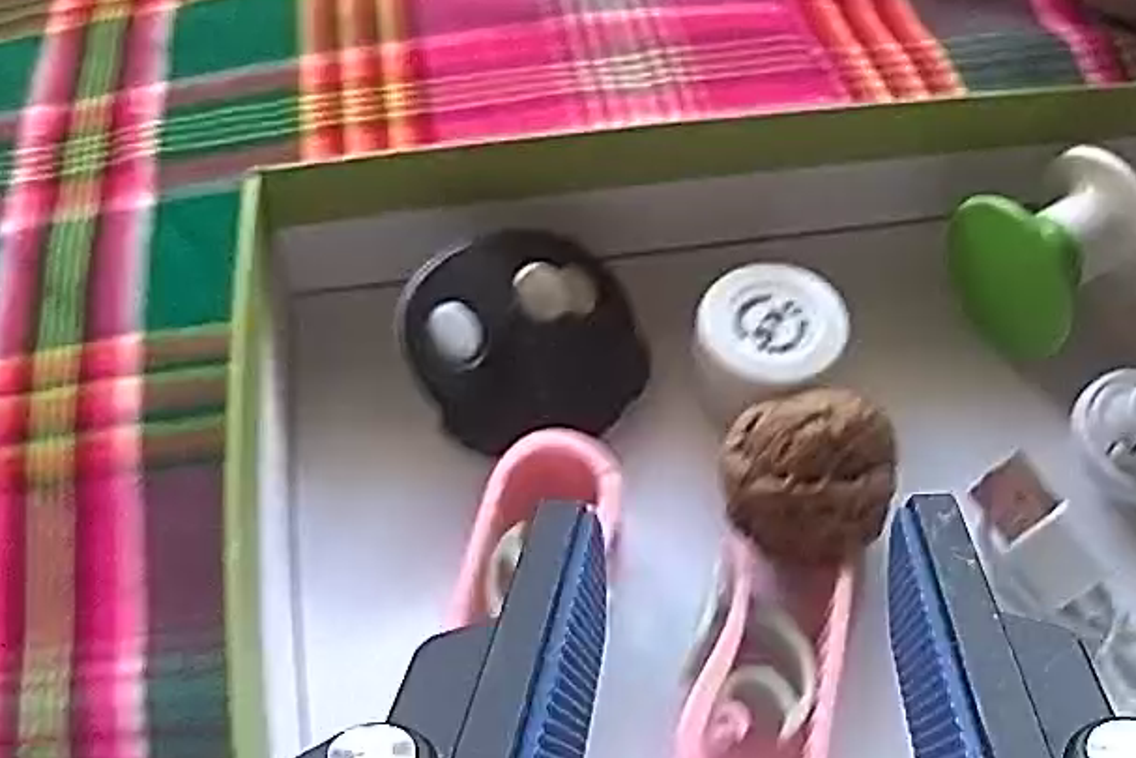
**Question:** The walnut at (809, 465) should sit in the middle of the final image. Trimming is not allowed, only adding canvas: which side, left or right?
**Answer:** right

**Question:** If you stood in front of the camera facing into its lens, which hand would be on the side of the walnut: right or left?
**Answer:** left

